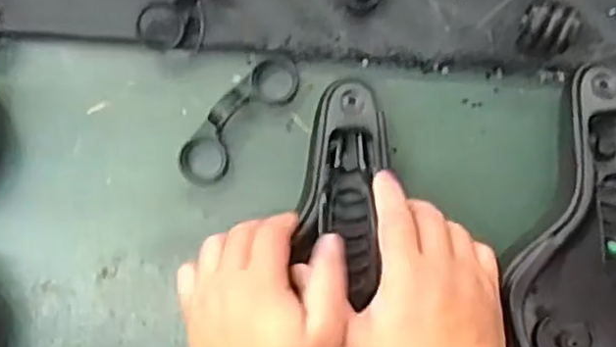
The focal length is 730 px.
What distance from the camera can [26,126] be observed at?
2.000 feet

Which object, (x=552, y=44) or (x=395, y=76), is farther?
(x=395, y=76)

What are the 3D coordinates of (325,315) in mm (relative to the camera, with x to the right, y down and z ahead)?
(10, 88, 455)

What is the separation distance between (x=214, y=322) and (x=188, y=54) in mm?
239

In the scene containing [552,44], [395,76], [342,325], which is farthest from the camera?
[395,76]

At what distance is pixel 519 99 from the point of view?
1.985 feet

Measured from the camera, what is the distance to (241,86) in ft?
1.92

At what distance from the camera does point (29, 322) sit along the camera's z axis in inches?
23.40

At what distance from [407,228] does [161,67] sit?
0.26 metres

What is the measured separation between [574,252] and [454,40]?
0.18 m

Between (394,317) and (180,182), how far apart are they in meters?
0.23

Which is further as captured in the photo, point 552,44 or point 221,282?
point 552,44

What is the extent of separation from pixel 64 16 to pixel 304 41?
0.20 metres

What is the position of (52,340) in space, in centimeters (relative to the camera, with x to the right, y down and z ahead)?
(-21.5, 14.1, 59.5)

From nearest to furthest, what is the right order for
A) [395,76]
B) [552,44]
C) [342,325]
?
[342,325], [552,44], [395,76]

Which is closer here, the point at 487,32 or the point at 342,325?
the point at 342,325

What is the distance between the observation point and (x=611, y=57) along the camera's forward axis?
0.58 m

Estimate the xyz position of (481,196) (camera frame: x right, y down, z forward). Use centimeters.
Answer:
(13.9, 1.9, 60.5)

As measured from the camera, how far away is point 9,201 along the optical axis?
1.987 feet

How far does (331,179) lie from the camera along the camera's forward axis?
56.1cm

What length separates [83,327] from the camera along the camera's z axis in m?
0.59

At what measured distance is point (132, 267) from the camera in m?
0.60

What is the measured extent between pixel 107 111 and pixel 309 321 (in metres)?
0.27
